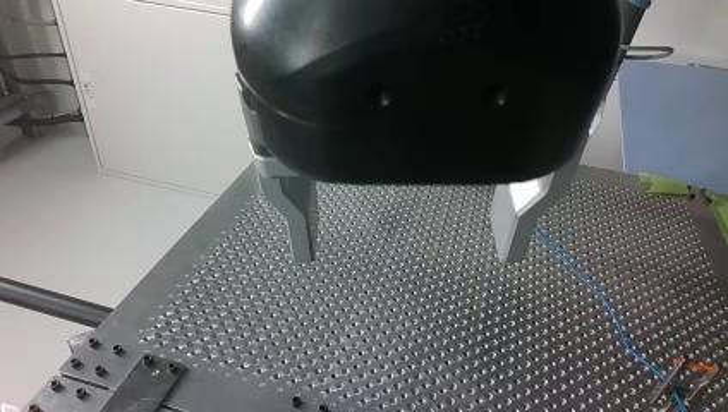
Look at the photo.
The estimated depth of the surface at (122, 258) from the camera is 1740 millimeters.
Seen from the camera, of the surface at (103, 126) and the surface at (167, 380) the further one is the surface at (103, 126).
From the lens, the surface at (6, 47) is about 2035 millimeters away.
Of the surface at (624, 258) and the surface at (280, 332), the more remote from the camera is the surface at (624, 258).
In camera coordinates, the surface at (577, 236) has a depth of 837 millimeters.
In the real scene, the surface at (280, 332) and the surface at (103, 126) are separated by 1641 millimeters, point to point.
